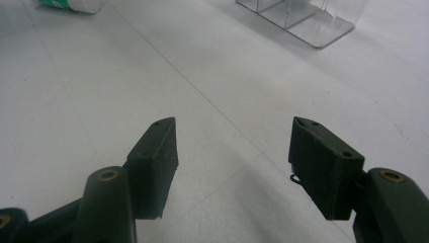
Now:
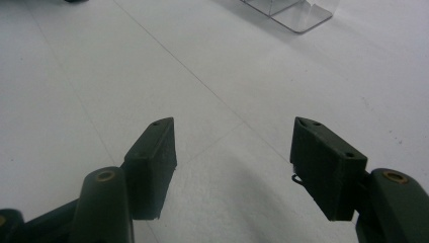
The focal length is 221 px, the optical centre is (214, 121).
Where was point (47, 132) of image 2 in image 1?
[49, 163]
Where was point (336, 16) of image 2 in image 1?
[359, 28]
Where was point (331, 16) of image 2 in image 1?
[353, 28]
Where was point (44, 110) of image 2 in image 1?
[46, 138]
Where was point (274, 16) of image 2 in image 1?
[290, 29]
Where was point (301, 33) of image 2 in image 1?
[320, 48]
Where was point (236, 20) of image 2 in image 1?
[249, 34]
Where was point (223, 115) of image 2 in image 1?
[238, 145]
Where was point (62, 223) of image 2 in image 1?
on the gripper
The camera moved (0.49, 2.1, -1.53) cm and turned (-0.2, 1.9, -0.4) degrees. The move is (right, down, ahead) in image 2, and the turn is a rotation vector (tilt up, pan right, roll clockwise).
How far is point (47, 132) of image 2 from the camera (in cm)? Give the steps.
Same point in image 1: (49, 163)
Lens distortion: small
With the camera's turn undone = (49, 163) rotated by (0.2, -1.9, 0.4) degrees = (37, 162)
Parallax in y = 162 − 132 = 30 px
Pixels from centre = 162 − 121 = 41 px
Depth = (focal length × move down − pixels from centre × move ahead) ÷ parallax = (221 × 2.1 − 41 × (-1.53)) ÷ 30 = (464.1 − (-62.73)) ÷ 30 = 526.83 ÷ 30 = 17.6 cm
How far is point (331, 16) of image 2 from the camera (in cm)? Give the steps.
Same point in image 1: (353, 28)
Lens distortion: small
With the camera's turn undone = (353, 28) rotated by (0.2, -1.9, 0.4) degrees = (344, 30)
Parallax in y = 30 − 16 = 14 px
Pixels from centre = 30 − 121 = -91 px
Depth = (focal length × move down − pixels from centre × move ahead) ÷ parallax = (221 × 2.1 − (-91) × (-1.53)) ÷ 14 = (464.1 − 139.23) ÷ 14 = 324.87 ÷ 14 = 23.2 cm
